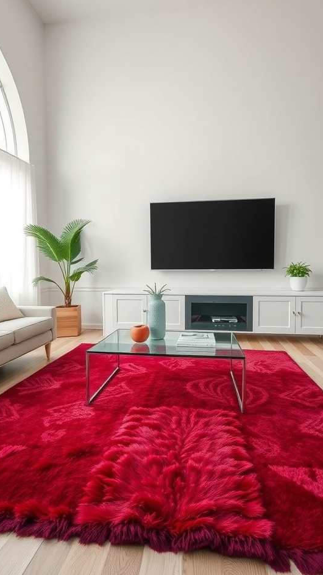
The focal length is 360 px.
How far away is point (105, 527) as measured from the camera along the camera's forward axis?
1221 millimetres

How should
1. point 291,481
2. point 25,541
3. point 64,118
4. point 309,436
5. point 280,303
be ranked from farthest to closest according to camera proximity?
point 64,118 → point 280,303 → point 309,436 → point 291,481 → point 25,541

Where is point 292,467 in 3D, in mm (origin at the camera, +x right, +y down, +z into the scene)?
(559, 764, 1570)

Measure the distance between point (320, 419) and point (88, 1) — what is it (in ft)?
17.0

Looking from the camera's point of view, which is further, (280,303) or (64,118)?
(64,118)

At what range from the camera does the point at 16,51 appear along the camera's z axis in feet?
13.8

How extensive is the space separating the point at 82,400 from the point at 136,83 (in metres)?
4.08

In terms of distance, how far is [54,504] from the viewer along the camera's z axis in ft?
4.34

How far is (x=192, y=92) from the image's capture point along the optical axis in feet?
15.0

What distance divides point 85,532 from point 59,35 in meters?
5.60

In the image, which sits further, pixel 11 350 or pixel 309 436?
pixel 11 350

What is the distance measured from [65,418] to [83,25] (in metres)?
4.97

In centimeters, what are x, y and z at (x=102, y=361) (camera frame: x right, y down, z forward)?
(-53, 66, 328)

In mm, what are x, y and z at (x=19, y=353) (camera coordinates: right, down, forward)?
(-1120, 517, 2883)

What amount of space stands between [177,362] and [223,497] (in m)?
1.96

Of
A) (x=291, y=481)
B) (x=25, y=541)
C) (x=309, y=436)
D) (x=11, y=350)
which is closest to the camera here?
(x=25, y=541)

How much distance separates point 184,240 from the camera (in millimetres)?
4587

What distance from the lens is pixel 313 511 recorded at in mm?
1283

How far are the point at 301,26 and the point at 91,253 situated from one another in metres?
3.78

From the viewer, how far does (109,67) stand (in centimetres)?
471

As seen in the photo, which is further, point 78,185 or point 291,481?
point 78,185

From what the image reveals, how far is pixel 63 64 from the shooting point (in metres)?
4.82

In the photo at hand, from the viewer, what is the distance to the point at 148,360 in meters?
3.36
